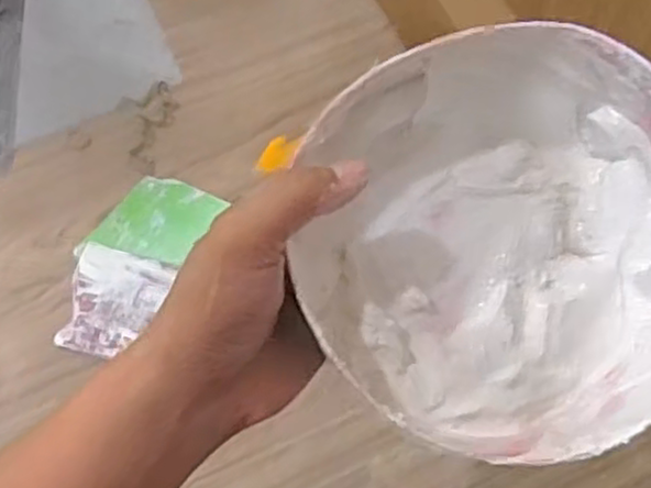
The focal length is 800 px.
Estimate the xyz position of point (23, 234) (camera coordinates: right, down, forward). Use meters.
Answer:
(-0.301, -0.009, 0.796)

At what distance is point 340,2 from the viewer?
90.2 cm

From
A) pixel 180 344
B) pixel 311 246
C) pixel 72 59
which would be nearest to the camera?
pixel 180 344

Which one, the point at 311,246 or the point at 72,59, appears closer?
the point at 311,246

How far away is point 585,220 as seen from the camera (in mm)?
419

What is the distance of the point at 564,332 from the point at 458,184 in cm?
9.4

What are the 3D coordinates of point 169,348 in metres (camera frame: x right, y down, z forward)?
(-0.062, 0.042, 0.318)

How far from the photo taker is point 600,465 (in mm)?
713

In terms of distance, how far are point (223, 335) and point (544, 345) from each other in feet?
0.566

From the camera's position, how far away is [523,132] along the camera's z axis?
1.325 ft

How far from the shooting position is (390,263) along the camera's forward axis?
0.385 meters

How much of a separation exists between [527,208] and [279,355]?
0.502 ft

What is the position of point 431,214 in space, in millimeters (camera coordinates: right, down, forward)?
(53, -14, 395)

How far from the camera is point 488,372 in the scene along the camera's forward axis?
392 mm

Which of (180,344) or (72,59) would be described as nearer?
(180,344)

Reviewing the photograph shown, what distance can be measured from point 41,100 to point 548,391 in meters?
0.655

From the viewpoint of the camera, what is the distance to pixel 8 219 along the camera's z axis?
80.3cm

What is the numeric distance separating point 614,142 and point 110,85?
598 millimetres

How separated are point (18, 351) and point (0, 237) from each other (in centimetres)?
11.6

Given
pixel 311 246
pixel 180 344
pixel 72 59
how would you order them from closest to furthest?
pixel 180 344 → pixel 311 246 → pixel 72 59

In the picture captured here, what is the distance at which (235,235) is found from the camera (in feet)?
1.022

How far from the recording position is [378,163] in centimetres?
38.1
